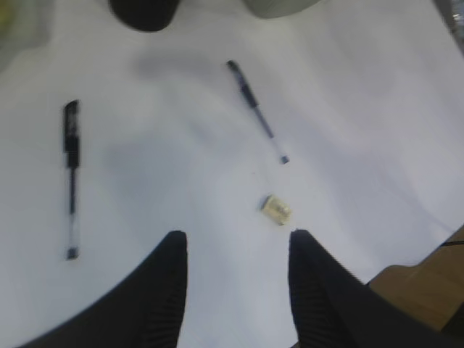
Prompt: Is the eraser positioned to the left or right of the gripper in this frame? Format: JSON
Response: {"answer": "right"}

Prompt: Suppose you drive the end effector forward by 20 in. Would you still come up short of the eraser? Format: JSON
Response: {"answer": false}

